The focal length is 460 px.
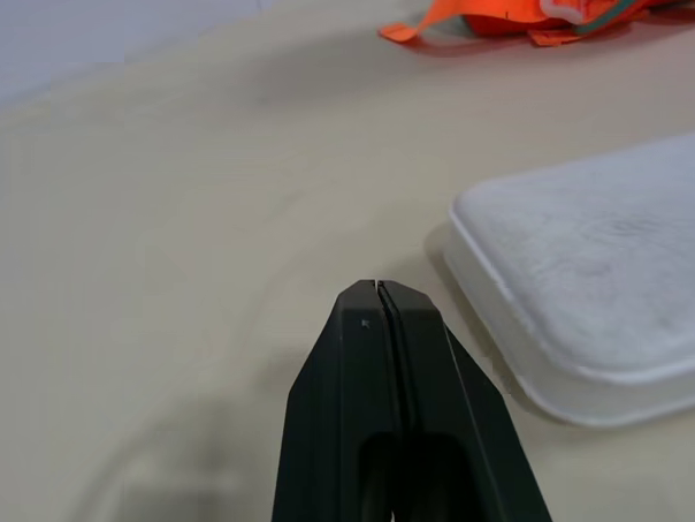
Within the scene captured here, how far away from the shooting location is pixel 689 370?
0.306 feet

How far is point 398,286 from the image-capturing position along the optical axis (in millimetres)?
95

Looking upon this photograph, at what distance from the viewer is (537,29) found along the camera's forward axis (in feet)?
1.035

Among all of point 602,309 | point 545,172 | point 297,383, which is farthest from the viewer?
point 545,172

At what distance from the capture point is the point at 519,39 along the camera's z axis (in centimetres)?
32.7

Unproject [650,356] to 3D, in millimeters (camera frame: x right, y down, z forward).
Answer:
(62, 20, 91)

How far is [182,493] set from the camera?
11.2cm

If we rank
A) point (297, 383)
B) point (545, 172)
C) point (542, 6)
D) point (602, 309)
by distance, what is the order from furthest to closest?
point (542, 6)
point (545, 172)
point (602, 309)
point (297, 383)

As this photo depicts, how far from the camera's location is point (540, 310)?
10.5cm

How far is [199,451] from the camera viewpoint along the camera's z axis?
0.391 ft

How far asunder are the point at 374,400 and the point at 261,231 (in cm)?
13.9

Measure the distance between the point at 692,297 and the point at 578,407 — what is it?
0.114 feet

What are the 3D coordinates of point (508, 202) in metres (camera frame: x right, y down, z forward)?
(0.048, -0.017, 0.135)

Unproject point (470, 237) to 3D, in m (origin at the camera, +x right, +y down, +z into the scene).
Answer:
(0.035, -0.007, 0.132)

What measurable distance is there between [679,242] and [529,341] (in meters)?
0.046

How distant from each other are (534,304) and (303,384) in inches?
2.50

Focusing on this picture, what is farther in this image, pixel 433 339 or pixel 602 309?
pixel 602 309

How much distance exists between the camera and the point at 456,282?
15.2 cm

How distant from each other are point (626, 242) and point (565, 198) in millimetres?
23

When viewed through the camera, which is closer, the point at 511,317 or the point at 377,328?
the point at 377,328

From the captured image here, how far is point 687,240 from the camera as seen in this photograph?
0.366ft

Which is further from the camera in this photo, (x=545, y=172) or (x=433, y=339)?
(x=545, y=172)
